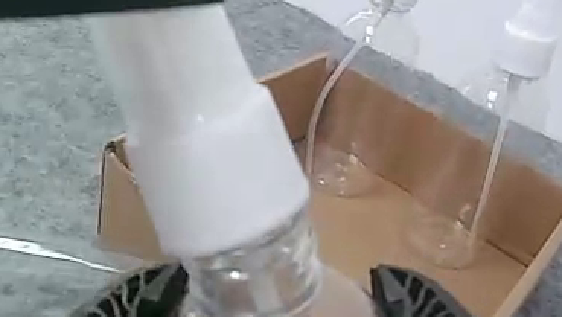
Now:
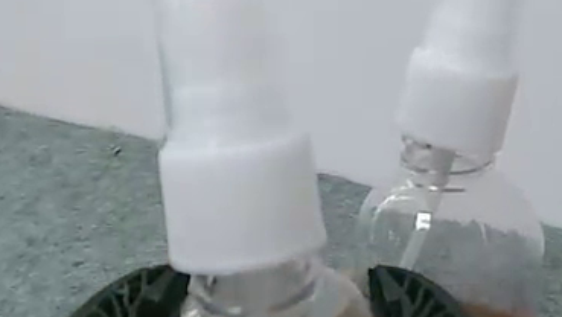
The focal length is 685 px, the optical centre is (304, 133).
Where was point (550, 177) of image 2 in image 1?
[449, 44]
